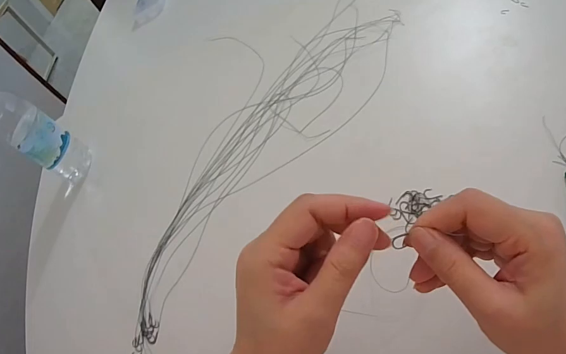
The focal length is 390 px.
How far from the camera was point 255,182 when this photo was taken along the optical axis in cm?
39.1

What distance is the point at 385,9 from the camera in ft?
1.396

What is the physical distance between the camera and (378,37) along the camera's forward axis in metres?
0.414

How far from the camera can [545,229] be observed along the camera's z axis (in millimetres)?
155

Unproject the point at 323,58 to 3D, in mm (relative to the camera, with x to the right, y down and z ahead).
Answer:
(42, -137, 431)

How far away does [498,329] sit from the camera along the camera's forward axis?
15.8 cm

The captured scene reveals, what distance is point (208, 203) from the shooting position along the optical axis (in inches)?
15.87

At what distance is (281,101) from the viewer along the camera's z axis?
42.4 cm

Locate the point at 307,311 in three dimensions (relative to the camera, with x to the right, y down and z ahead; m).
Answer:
(0.011, 0.069, 0.192)

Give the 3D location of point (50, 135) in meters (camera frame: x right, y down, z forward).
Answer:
(-0.310, -0.058, 0.442)

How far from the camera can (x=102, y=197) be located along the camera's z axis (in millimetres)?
475

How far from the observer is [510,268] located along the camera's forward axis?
165 mm
